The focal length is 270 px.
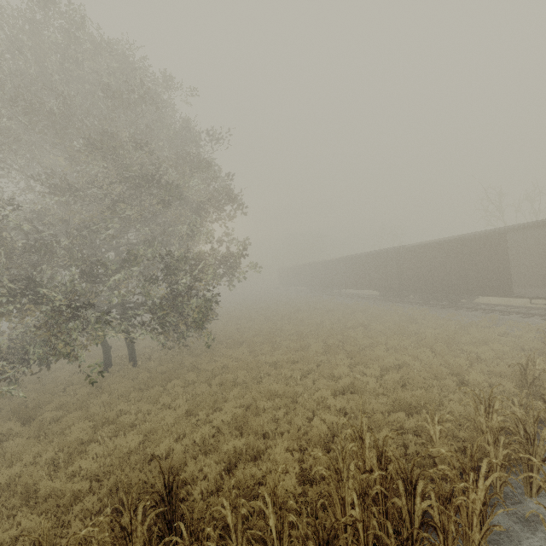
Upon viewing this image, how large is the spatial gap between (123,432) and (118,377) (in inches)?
201

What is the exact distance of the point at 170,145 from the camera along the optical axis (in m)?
14.7

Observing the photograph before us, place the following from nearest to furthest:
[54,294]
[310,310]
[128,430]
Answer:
[128,430]
[54,294]
[310,310]

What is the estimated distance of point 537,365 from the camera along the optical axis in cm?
818

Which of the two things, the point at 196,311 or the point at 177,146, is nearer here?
the point at 196,311

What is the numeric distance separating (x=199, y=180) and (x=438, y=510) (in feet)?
49.6

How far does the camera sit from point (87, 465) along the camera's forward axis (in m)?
6.80

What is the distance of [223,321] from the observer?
27.8 metres

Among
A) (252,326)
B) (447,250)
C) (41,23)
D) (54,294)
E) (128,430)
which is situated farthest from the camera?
(252,326)

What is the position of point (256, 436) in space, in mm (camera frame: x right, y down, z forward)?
(-463, 4544, 7594)

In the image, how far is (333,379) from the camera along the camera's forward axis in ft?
35.7

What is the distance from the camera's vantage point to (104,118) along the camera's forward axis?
1228 cm

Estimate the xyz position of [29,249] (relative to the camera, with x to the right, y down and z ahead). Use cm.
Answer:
(-961, -93, 1077)

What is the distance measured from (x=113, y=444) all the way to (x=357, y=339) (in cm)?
1189

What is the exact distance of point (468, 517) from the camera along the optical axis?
419cm

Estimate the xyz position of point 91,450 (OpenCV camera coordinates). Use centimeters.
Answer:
(-523, 513, 788)

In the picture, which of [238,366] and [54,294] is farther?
[238,366]

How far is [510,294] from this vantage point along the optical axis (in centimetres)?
1470

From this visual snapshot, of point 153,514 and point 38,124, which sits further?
point 38,124

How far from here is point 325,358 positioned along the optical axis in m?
13.0

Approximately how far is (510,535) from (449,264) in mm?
16409

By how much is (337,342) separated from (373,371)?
4.81 m

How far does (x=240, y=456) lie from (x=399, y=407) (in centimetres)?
483
